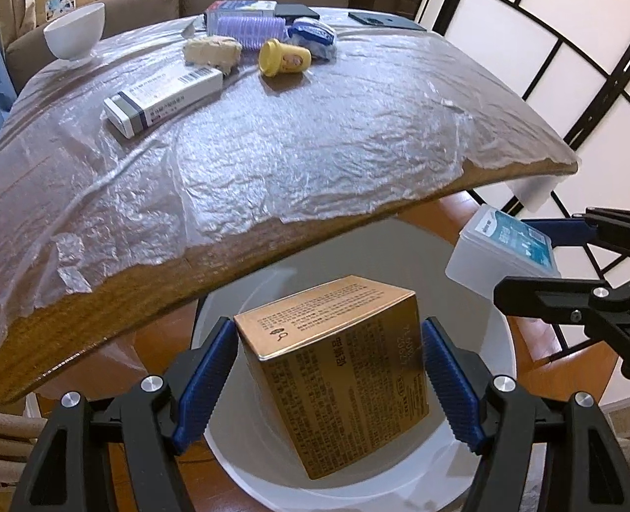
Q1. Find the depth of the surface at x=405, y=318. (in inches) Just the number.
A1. 3.9

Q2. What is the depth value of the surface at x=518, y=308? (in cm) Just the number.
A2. 11.0

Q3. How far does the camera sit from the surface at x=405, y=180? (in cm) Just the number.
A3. 19.6

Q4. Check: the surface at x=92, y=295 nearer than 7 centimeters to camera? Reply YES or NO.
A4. NO.

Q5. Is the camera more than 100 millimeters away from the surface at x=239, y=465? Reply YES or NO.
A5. YES.

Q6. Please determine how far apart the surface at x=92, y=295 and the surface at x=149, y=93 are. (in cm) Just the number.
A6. 15.6

